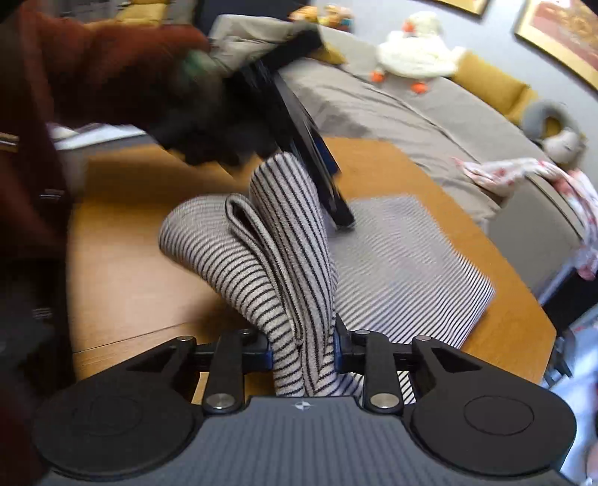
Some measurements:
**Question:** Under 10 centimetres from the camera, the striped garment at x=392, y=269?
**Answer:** no

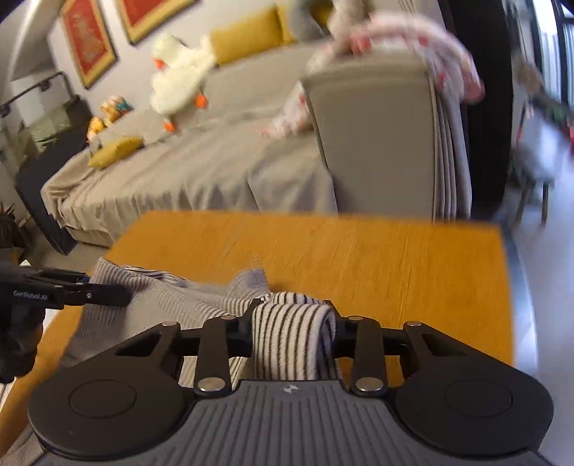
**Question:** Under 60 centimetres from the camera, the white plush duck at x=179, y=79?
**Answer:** no

